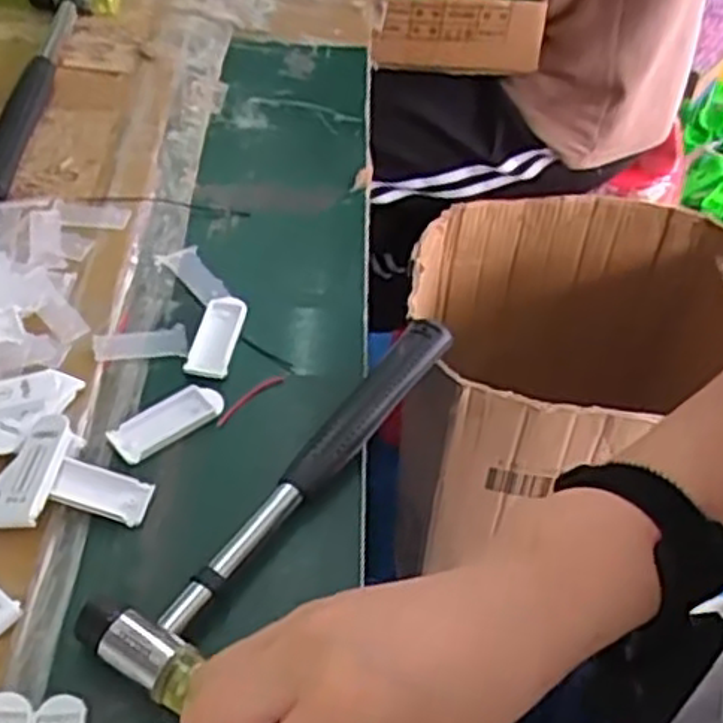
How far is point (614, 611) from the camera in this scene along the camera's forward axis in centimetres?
30.6

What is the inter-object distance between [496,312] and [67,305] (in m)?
0.715

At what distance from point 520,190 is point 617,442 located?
13.10 inches

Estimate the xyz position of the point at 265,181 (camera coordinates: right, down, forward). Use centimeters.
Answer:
(-6.1, -11.2, 56.9)

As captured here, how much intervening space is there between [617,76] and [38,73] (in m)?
0.540

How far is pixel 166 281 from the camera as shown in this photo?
49.9cm

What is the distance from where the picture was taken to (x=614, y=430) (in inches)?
30.59

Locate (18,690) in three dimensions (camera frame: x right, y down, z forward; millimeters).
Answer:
(-134, 128, 330)

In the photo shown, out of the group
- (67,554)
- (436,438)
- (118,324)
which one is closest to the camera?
(67,554)

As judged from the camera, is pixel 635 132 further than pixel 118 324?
Yes

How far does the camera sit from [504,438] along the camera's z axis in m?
0.821

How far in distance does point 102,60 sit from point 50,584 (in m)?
0.409

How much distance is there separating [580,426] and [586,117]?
315 mm

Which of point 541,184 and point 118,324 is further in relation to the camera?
point 541,184

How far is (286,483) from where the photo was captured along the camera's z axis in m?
0.387

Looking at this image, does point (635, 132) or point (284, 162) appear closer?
point (284, 162)

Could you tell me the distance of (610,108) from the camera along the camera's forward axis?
2.904 feet

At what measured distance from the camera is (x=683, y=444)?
14.97 inches

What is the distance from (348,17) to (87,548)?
516mm

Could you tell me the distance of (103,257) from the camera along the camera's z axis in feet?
1.649

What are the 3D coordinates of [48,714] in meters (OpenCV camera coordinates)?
(-0.119, 0.134, 0.320)

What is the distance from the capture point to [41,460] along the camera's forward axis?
38.6cm

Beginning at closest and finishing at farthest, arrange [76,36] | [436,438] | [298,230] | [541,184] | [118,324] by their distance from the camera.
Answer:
[118,324] < [298,230] < [76,36] < [436,438] < [541,184]
